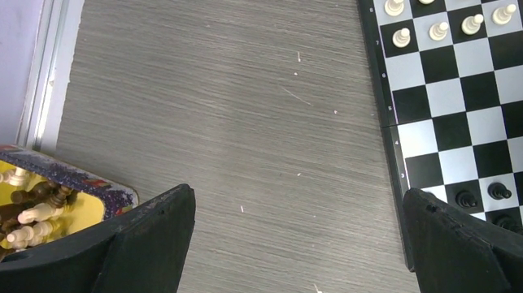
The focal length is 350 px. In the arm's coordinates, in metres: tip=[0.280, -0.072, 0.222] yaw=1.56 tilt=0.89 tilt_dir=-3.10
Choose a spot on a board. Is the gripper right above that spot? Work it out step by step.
Board: at (513, 102)
Going straight down, the gripper lands at: (315, 173)
Offset right in the image: about 0.183 m
Offset up in the image: about 0.066 m
Image right, in the arm's axes = (cos(yaw), sin(yaw)) = (cos(1.56), sin(1.56)) = (0.011, 1.000)
Image up, in the arm's axes = (-sin(yaw), cos(yaw)) = (-1.000, 0.011)
Move = offset right * image right + offset up * image up = 0.183 * (0.011, 1.000) + 0.066 * (-1.000, 0.011) = (-0.064, 0.184) m
Target = tip + move = (0.280, -0.072) + (-0.064, 0.184) = (0.216, 0.112) m
Distance to move = sqrt((-0.064)^2 + 0.184^2) = 0.195 m
Lined up (within 0.02 m)? 0.195 >= 0.02, so no
